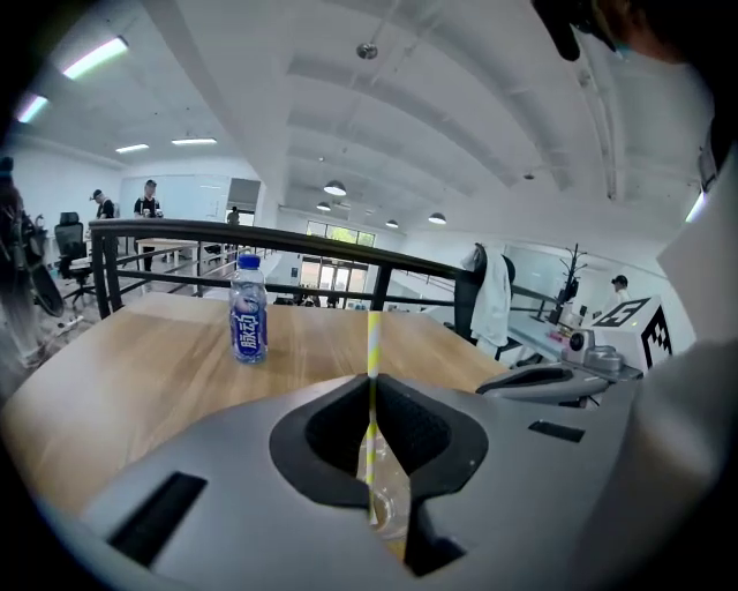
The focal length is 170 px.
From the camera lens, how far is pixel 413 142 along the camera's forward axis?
3.189 metres

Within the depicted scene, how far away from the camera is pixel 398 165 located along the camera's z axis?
408.0cm

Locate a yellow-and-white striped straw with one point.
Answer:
(374, 341)

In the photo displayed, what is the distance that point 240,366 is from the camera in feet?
0.945

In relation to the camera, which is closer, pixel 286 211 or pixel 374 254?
pixel 374 254

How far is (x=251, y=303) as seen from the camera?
0.270 meters

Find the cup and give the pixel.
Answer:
[389,499]

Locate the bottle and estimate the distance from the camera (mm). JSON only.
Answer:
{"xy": [247, 309], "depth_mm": 266}

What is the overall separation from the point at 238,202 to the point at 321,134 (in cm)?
296.0

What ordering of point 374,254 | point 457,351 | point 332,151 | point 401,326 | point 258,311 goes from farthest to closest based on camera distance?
1. point 332,151
2. point 374,254
3. point 401,326
4. point 457,351
5. point 258,311

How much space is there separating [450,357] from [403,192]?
591.1cm

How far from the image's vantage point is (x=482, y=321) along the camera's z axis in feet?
2.376

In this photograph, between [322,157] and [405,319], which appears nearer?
[405,319]

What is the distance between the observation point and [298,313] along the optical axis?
58.2 cm

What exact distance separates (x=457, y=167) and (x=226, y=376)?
215.43 inches

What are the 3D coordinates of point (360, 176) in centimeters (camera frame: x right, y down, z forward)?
(-29.5, -350.2, 467.7)

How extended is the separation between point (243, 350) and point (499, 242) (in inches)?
296.27

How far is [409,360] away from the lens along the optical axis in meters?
0.455

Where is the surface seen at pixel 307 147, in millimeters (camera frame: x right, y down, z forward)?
(-1593, -3681, 3519)

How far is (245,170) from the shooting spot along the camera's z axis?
350.5 cm
